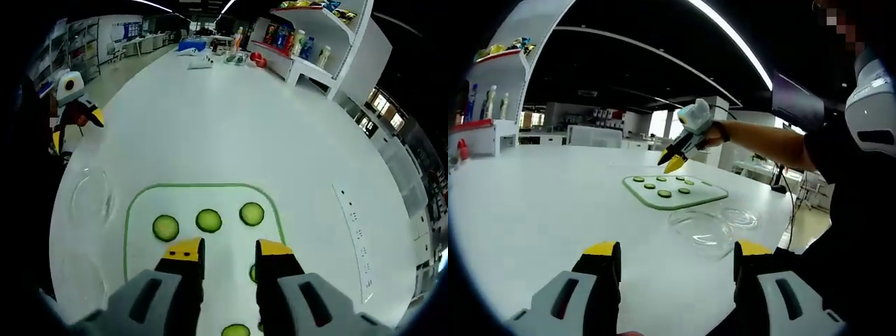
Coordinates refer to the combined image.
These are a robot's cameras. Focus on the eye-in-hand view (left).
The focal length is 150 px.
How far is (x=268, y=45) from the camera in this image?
70.1 cm

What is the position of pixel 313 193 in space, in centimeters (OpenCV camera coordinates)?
(14.9, 4.4, 24.0)

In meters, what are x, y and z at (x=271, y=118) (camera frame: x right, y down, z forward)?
(0.105, -0.134, 0.365)

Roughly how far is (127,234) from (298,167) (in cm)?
30.6

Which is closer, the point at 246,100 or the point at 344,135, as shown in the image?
the point at 246,100

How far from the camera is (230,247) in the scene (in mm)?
158

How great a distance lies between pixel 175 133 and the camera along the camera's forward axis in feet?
0.858

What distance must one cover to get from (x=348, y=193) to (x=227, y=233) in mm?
291

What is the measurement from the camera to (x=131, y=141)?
0.753ft

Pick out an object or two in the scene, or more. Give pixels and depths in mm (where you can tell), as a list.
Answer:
- board [210,200]: 191 mm
- dish [90,198]
- socket strip [350,222]: 215 mm

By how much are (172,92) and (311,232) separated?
0.466 metres

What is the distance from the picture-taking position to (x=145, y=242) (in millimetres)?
139

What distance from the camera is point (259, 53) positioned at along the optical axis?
0.672m

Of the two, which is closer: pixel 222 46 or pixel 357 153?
pixel 357 153

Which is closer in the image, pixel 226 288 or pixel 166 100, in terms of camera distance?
pixel 226 288

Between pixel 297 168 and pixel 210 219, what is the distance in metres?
0.191

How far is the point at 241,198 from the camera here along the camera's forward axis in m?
0.202

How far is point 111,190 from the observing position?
167 mm
